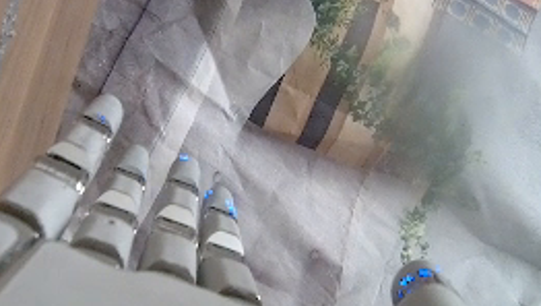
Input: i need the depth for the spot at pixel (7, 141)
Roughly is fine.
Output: ~35cm
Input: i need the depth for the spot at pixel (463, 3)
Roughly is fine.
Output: ~65cm
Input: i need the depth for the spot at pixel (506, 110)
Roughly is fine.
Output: ~67cm
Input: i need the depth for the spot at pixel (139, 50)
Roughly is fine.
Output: ~55cm
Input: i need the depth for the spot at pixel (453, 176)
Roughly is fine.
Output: ~65cm
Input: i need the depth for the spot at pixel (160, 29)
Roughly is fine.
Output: ~57cm
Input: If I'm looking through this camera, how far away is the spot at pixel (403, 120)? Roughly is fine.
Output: ~62cm
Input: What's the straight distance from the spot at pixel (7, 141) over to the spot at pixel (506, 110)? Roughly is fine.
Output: ~61cm
